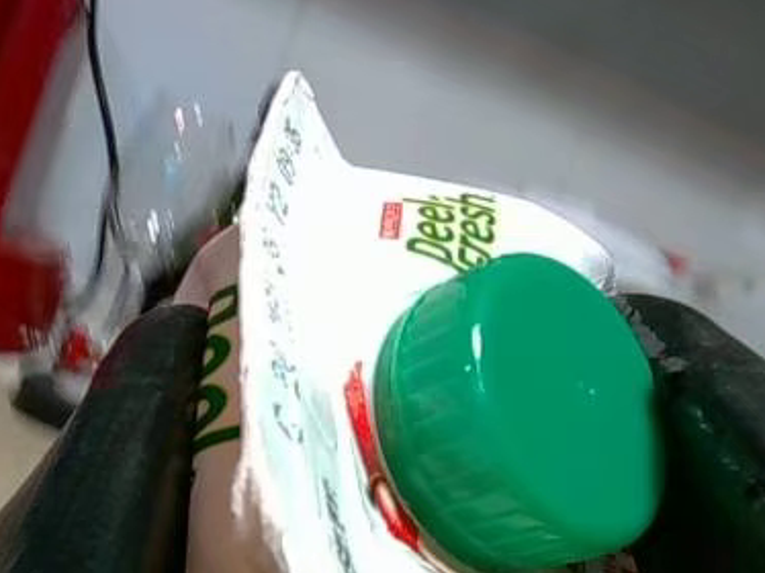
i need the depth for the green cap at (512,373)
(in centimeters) Close to 6.9 centimeters.
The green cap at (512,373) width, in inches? 1.0 inches
